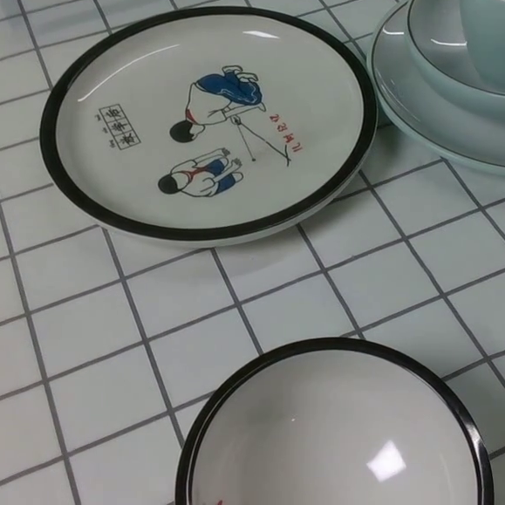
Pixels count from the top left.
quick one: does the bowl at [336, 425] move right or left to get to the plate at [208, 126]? left
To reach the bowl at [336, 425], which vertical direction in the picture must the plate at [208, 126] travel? down
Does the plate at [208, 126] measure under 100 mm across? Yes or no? No
